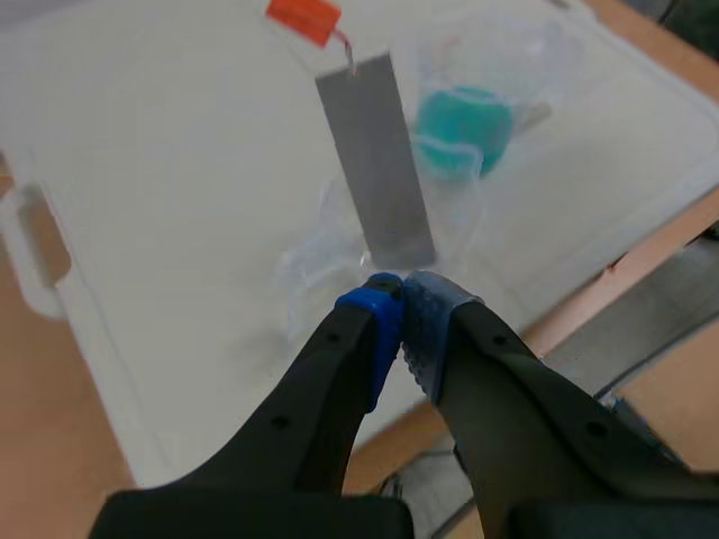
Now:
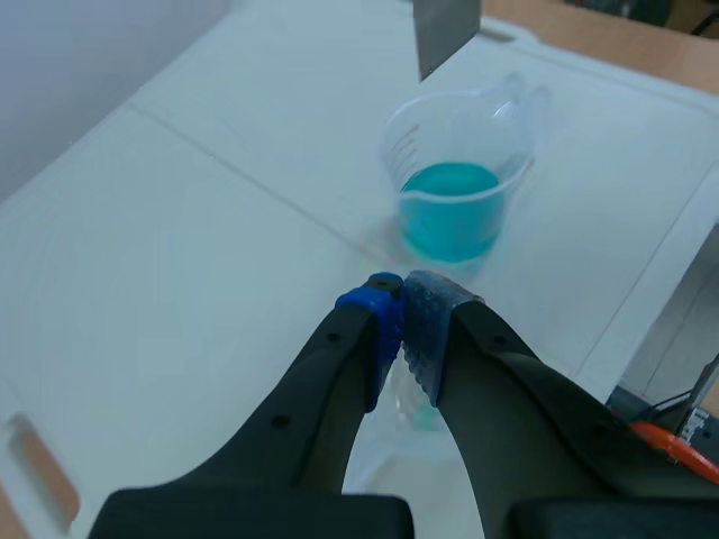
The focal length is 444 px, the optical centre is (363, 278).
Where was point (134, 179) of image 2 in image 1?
[187, 22]
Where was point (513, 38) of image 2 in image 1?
[571, 7]
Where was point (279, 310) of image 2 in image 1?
[286, 168]
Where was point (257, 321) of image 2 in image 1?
[264, 172]
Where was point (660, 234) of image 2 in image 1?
[632, 202]
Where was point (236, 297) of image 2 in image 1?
[252, 147]
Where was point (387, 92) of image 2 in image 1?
[441, 18]
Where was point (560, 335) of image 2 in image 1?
[519, 254]
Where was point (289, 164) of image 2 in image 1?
[333, 52]
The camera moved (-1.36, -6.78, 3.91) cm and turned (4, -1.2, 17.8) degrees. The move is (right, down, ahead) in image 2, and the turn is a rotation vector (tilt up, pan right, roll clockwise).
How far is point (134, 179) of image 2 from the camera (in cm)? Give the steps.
Match in image 1: (187, 22)
Lens distortion: small
Corrected for the turn = (187, 22) rotated by (-4, 1.2, -17.8) degrees = (141, 124)
Shift in y = 124 − 179 = -55 px
Pixels from centre = 124 − 278 = -154 px
Depth = (focal length × move down − pixels from centre × move ahead) ÷ shift = (444 × (-6.78) − (-154) × 3.91) ÷ (-55) = (-3010.32 − (-602.14)) ÷ (-55) = -2408.18 ÷ (-55) = 43.8 cm
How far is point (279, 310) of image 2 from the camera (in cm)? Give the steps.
Match in image 1: (286, 168)
Lens distortion: small
Corrected for the turn = (286, 168) rotated by (-4, 1.2, -17.8) degrees = (272, 227)
Shift in y = 227 − 310 = -83 px
Pixels from centre = 227 − 278 = -51 px
Depth = (focal length × move down − pixels from centre × move ahead) ÷ shift = (444 × (-6.78) − (-51) × 3.91) ÷ (-83) = (-3010.32 − (-199.41)) ÷ (-83) = -2810.91 ÷ (-83) = 33.9 cm
